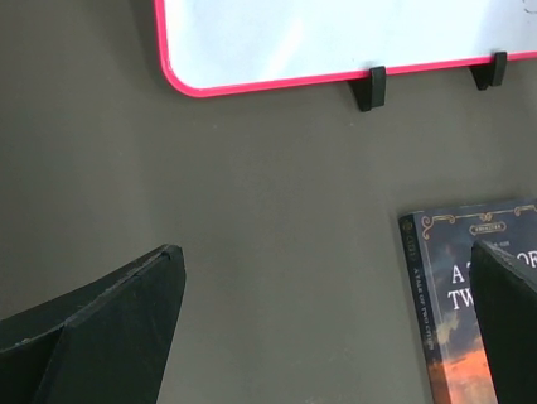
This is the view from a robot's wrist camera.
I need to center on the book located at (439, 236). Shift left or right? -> Right, I think.
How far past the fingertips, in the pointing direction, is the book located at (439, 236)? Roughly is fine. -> 14cm more.
